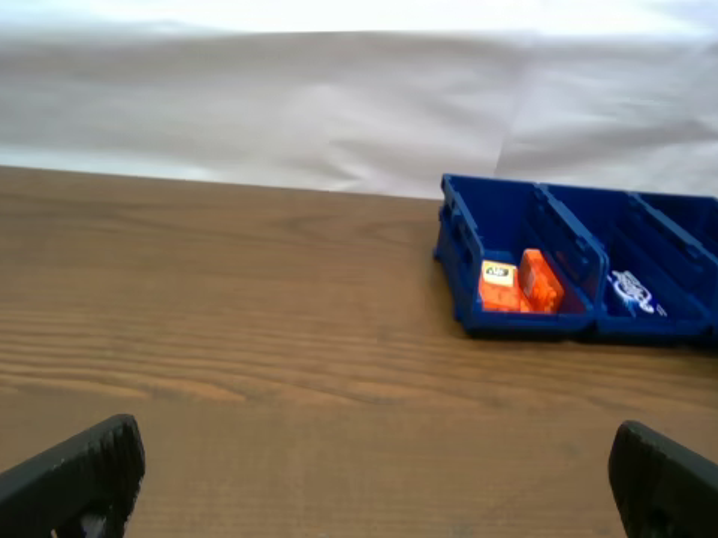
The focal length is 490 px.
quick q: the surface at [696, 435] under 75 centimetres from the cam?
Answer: Yes.
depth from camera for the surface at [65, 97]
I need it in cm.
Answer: 53.7
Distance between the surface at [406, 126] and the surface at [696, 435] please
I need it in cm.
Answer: 40.6
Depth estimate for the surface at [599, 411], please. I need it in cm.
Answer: 33.7
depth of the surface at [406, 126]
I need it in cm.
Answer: 56.1
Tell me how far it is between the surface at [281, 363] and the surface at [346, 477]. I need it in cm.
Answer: 9.9
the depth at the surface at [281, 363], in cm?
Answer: 34.5
